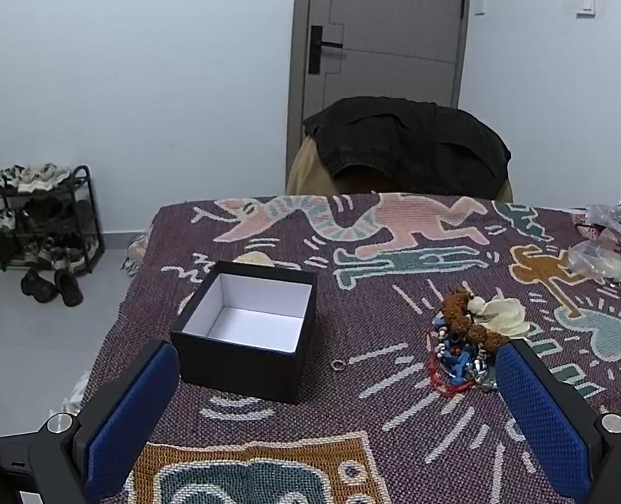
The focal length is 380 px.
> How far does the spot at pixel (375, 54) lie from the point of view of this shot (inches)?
Close to 64 inches.
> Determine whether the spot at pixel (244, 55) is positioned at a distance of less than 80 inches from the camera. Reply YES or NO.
YES
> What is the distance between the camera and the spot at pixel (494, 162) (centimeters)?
Somewhere near 79 centimeters.
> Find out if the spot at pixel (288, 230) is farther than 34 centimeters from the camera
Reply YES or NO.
YES
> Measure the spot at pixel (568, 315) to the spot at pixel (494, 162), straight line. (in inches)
Somewhere around 19 inches.
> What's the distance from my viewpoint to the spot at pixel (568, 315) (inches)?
Roughly 16 inches.
